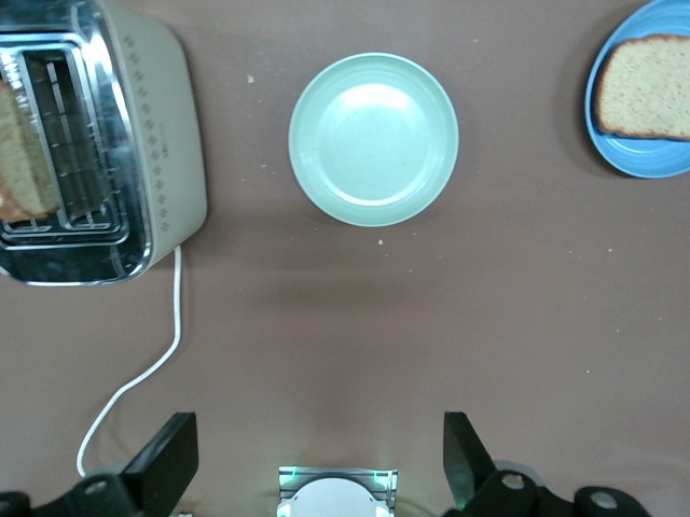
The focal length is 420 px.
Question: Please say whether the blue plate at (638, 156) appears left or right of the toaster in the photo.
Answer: right

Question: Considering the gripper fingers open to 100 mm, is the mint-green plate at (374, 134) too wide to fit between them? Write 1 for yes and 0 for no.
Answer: 1

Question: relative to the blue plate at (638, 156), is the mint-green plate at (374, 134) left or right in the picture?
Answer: left

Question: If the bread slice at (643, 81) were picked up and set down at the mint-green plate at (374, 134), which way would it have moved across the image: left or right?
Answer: left

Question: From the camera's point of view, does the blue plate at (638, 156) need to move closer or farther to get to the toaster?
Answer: closer

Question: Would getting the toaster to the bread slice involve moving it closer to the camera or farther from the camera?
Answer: farther

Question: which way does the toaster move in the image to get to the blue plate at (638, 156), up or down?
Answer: down

